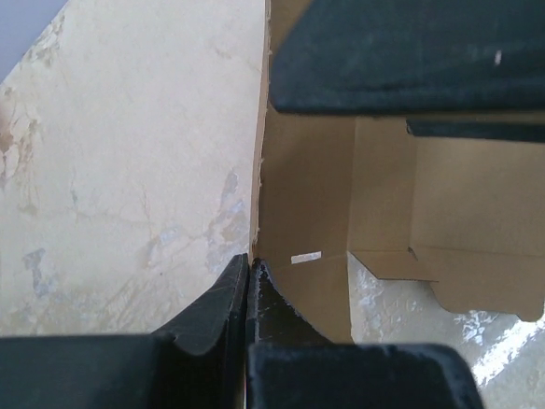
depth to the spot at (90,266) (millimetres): 366
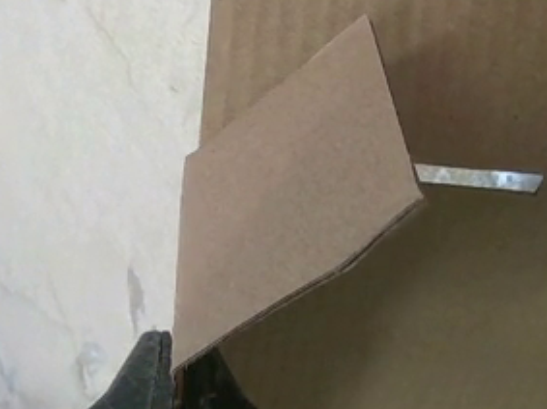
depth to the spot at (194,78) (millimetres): 272
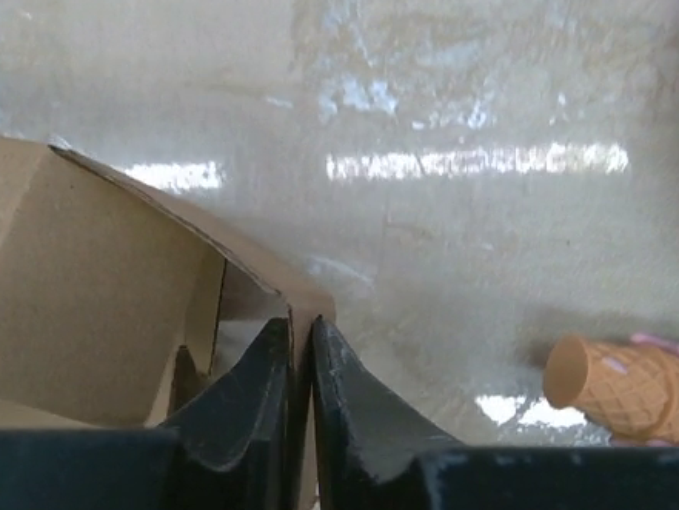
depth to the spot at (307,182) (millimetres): 228
